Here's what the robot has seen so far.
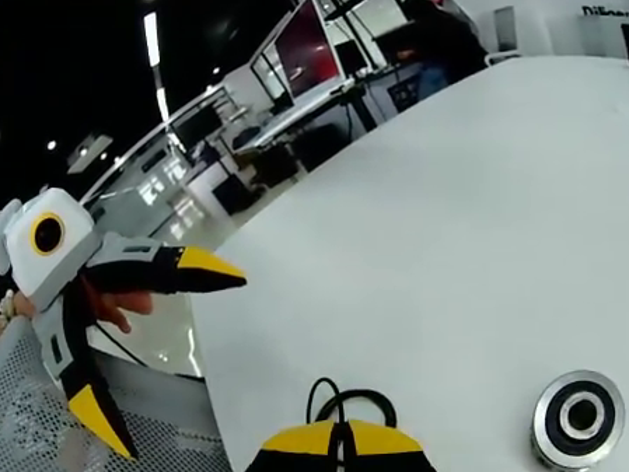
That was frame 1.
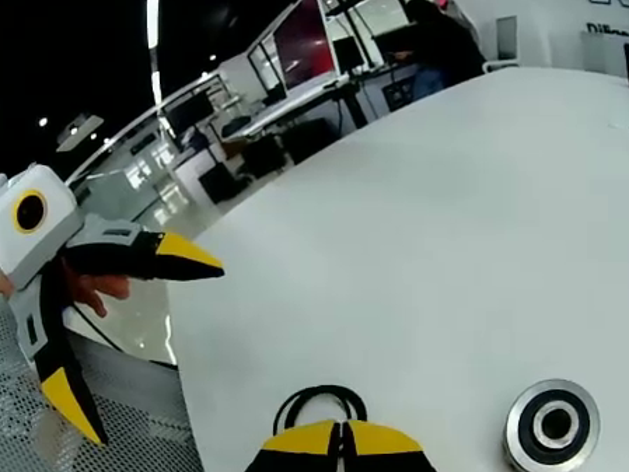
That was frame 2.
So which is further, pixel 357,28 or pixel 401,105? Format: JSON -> {"result": "pixel 357,28"}
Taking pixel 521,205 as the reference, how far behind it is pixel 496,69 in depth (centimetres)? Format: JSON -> {"result_cm": 124.3}
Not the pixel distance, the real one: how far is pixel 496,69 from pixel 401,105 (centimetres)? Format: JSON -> {"result_cm": 74.2}
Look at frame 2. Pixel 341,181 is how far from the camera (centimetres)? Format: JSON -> {"result_cm": 38.2}
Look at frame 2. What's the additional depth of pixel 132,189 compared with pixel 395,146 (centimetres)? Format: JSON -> {"result_cm": 419.7}
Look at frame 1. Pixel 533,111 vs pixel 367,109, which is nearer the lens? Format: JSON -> {"result": "pixel 533,111"}
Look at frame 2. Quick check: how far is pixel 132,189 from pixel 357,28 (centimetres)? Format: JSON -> {"result_cm": 446.4}
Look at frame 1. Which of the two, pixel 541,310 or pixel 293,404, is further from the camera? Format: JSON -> {"result": "pixel 293,404"}
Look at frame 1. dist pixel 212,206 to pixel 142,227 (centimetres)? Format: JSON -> {"result_cm": 208.6}
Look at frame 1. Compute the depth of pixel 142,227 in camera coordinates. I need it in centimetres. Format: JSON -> {"result_cm": 479.4}
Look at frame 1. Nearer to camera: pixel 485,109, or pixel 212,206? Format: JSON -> {"result": "pixel 485,109"}
